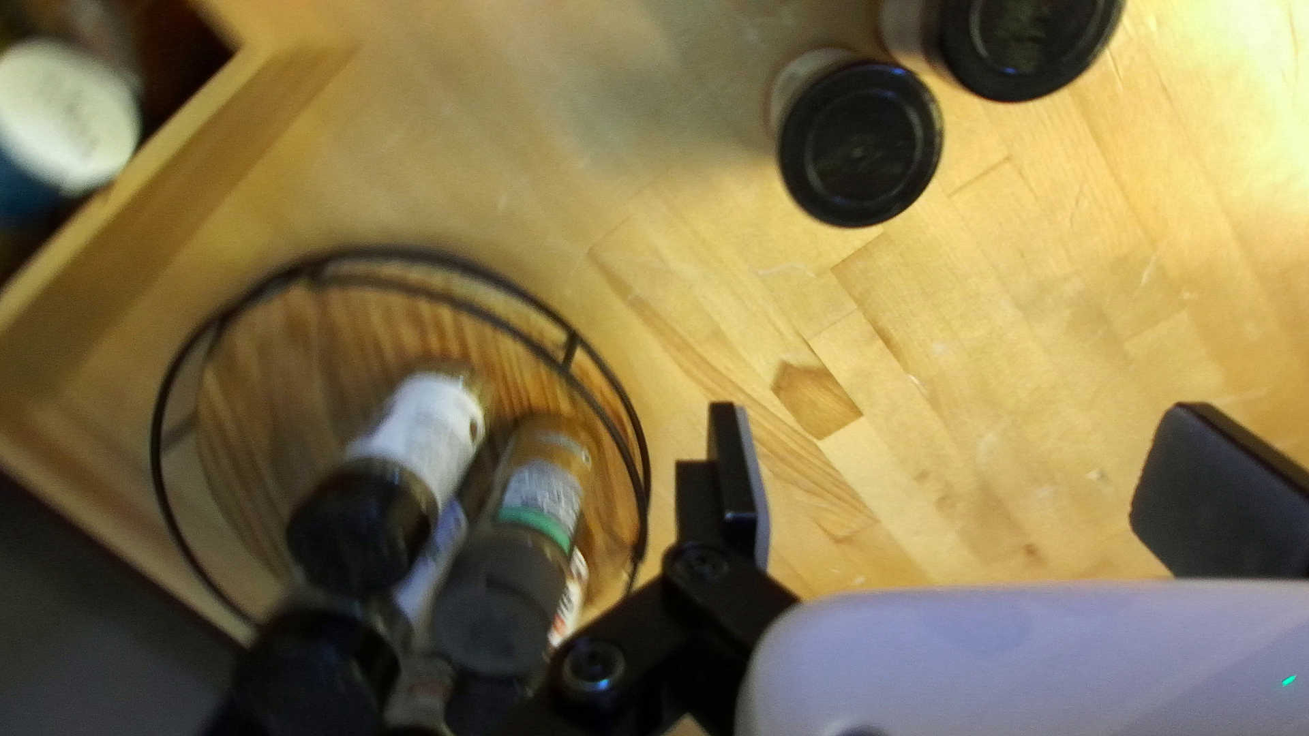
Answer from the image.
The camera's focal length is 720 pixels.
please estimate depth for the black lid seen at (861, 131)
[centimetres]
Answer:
19.4 centimetres
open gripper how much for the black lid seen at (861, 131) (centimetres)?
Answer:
4.4 centimetres
